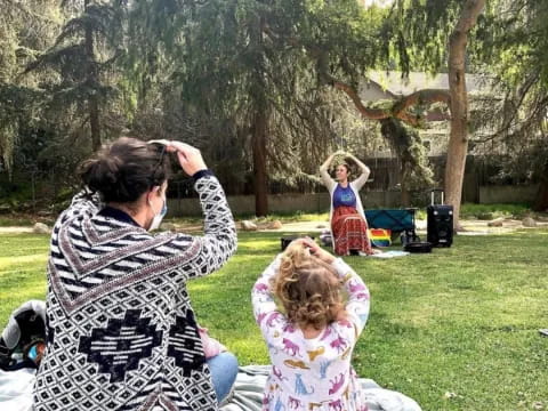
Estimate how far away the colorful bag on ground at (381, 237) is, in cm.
1013.3
